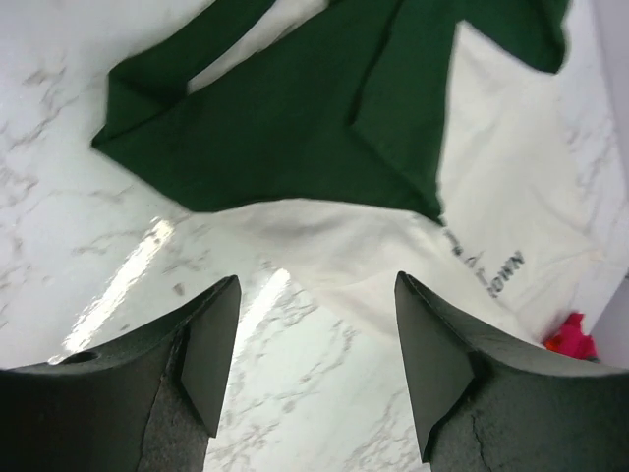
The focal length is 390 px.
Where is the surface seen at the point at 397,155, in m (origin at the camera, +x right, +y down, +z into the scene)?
(0.065, -0.069, 0.325)

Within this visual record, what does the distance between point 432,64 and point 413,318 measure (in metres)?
0.261

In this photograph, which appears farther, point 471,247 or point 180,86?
point 471,247

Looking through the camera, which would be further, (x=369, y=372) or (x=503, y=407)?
(x=369, y=372)

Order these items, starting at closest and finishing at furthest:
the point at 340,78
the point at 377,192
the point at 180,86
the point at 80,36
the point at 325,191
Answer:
the point at 80,36
the point at 180,86
the point at 340,78
the point at 325,191
the point at 377,192

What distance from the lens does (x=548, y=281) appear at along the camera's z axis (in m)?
0.572

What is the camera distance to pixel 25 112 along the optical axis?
189 millimetres

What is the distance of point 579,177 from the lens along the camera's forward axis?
1.731ft

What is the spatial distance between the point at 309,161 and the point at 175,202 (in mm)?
97

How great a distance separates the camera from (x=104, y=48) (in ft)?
0.650

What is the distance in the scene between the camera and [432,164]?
1.142 ft

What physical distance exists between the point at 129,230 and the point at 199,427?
0.164 meters

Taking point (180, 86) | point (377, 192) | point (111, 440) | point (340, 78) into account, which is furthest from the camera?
point (377, 192)

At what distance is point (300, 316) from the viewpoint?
32.6 cm

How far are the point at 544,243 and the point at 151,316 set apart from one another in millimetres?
507

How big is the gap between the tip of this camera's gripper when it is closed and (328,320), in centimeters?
20.4

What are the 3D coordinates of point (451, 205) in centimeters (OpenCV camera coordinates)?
(13.3, -3.3, 39.1)

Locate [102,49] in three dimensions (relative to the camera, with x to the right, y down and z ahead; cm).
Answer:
(-11.3, -9.7, 19.8)

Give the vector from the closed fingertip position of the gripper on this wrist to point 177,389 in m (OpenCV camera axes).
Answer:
(-0.030, 0.016, -0.064)

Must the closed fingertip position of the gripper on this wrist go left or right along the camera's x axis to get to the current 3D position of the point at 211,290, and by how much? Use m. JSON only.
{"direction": "left", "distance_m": 0.034}

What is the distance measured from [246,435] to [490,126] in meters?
0.375

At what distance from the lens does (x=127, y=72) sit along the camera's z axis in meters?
0.199

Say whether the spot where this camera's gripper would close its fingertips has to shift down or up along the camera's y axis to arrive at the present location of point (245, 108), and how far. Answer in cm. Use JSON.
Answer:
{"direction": "up", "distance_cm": 10.0}

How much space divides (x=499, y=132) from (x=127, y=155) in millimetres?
355

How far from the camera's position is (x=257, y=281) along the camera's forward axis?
0.293 meters

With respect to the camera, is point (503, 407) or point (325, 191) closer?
point (503, 407)

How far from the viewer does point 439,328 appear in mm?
96
